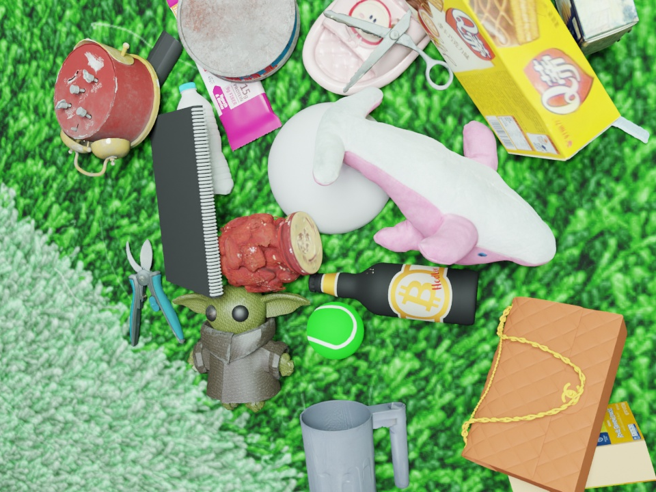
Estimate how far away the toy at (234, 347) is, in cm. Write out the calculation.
Endpoints: (173, 302), (310, 302)
Physical size ~ 16.4 cm
Apparent size = 310 - 173 = 137 px
Focal length ~ 630 px
Distance = focal length * physical size / apparent size = 630 * 16.4 / 137 = 75.4 cm
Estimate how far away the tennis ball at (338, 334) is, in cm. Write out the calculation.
Endpoints: (306, 330), (364, 330)
Physical size ~ 6.6 cm
Apparent size = 364 - 306 = 58 px
Distance = focal length * physical size / apparent size = 630 * 6.6 / 58 = 71.7 cm
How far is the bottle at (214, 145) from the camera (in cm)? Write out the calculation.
Endpoints: (184, 83), (231, 192)
Physical size ~ 14.1 cm
Apparent size = sqrt((231 - 184)**2 + (192 - 83)**2) = 119 px
Distance = focal length * physical size / apparent size = 630 * 14.1 / 119 = 74.6 cm
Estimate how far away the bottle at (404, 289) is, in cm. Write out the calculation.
Endpoints: (309, 283), (477, 298)
Physical size ~ 18.5 cm
Apparent size = sqrt((477 - 309)**2 + (298 - 283)**2) = 169 px
Distance = focal length * physical size / apparent size = 630 * 18.5 / 169 = 69.0 cm
